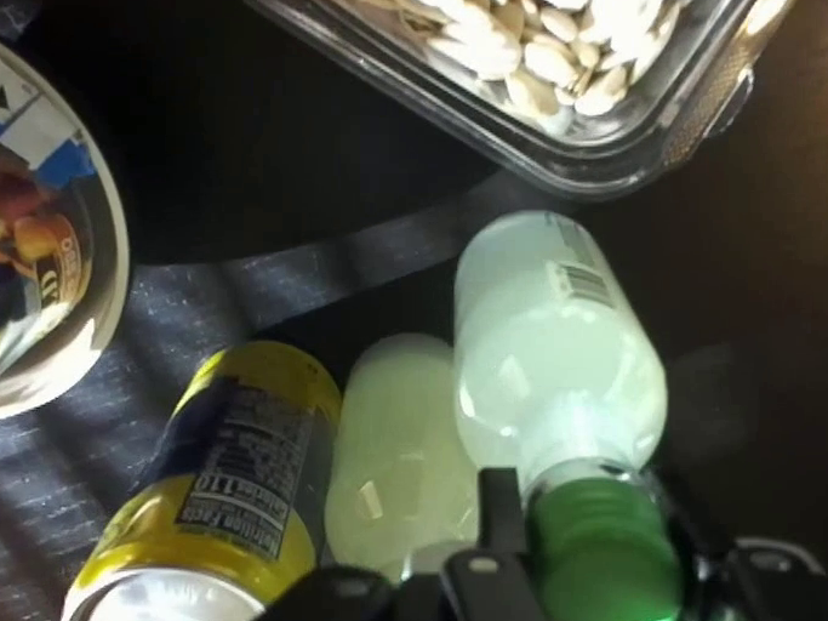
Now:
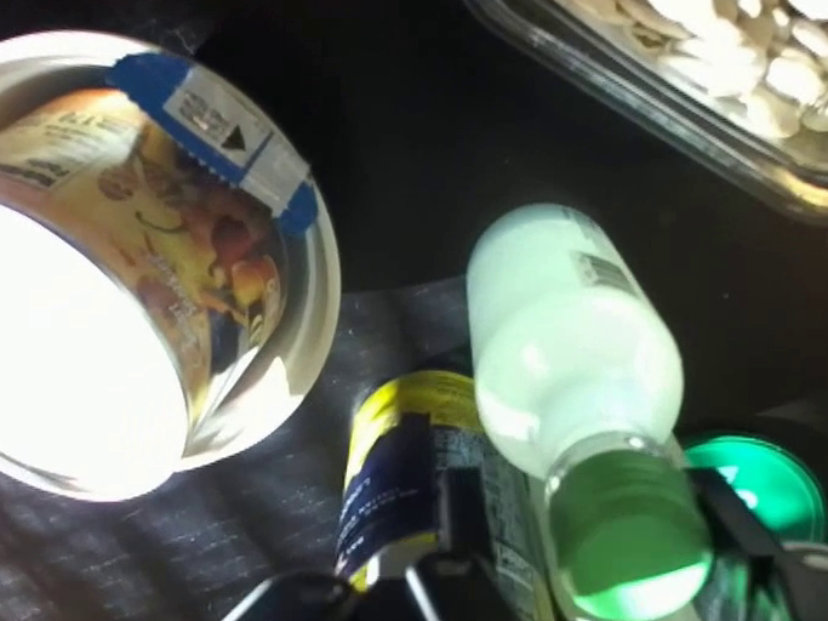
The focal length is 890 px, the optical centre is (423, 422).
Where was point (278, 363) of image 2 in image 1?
[90, 323]
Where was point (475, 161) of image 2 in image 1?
[296, 141]
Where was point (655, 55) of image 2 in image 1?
[423, 38]
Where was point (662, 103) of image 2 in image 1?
[417, 81]
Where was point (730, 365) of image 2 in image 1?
hidden
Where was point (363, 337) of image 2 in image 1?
[196, 308]
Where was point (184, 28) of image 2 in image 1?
[13, 6]
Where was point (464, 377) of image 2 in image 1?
[295, 348]
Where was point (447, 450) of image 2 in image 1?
[244, 407]
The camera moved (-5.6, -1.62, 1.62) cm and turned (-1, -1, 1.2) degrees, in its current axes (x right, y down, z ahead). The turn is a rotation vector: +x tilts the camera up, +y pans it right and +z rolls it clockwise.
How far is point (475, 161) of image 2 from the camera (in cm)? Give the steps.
Same point in image 1: (296, 141)
Lens distortion: small
With the camera's turn undone = (296, 141) rotated by (1, 1, -1.2) degrees = (305, 127)
Shift in x = 305 - 475 = -170 px
Pixels from centre = 305 - 423 = -118 px
Depth = (focal length * move right - pixels from centre * move ahead) / shift = (890 * (-5.6) - (-118) * 1.62) / (-170) = (-4984 - (-191.16)) / (-170) = -4792.84 / (-170) = 28.2 cm
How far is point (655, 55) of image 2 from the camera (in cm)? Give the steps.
Same point in image 1: (423, 38)
Lens distortion: small
With the camera's turn undone = (423, 38) rotated by (1, 1, -1.2) degrees = (430, 19)
Shift in x = 430 - 655 = -225 px
Pixels from centre = 430 - 423 = 7 px
Depth = (focal length * move right - pixels from centre * move ahead) / shift = (890 * (-5.6) - 7 * 1.62) / (-225) = (-4984 - 11.34) / (-225) = -4995.34 / (-225) = 22.2 cm
